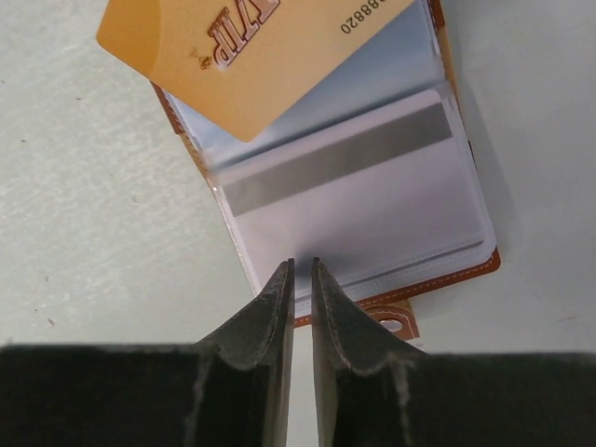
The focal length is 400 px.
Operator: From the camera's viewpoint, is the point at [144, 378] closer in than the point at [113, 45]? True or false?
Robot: true
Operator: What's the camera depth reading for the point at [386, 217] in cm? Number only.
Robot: 14.7
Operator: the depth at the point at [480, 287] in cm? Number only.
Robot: 17.6
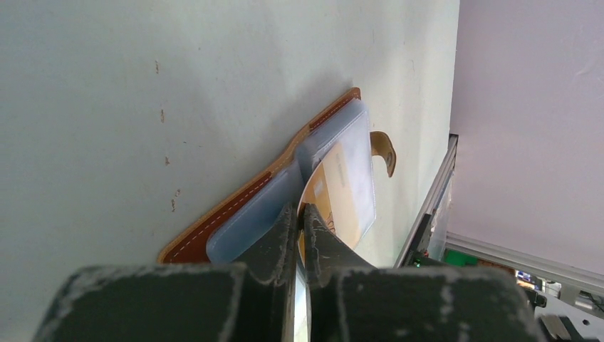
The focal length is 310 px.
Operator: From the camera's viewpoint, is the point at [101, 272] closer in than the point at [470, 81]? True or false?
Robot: true
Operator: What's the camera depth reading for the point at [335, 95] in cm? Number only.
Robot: 18.7
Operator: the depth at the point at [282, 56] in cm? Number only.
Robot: 14.0
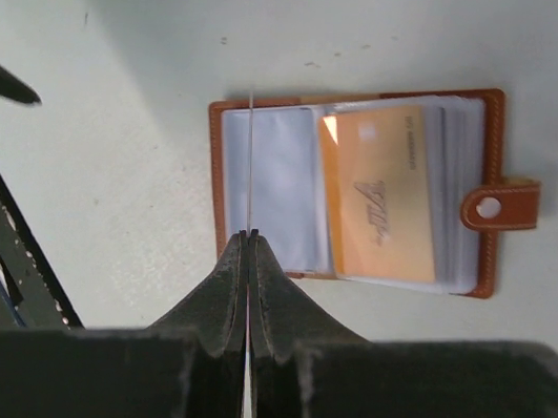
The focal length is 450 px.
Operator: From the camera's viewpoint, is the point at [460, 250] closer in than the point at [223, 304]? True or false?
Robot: false
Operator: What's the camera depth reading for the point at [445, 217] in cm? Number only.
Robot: 21.8
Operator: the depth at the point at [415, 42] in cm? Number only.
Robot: 22.4
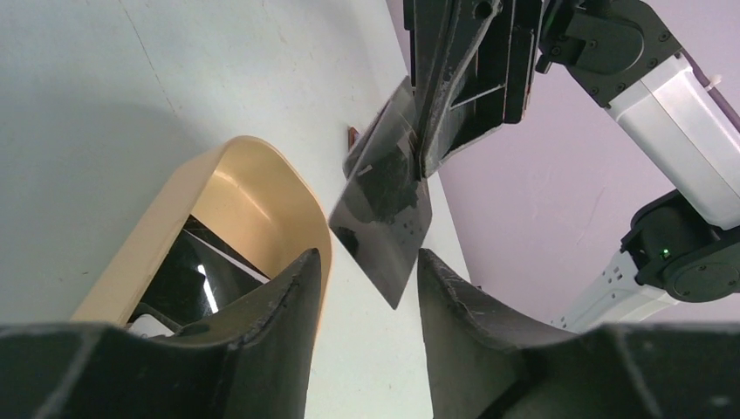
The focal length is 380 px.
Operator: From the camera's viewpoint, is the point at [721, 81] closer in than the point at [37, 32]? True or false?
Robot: false
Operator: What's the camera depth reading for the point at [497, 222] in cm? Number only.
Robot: 84.9
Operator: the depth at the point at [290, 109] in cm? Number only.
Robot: 33.0
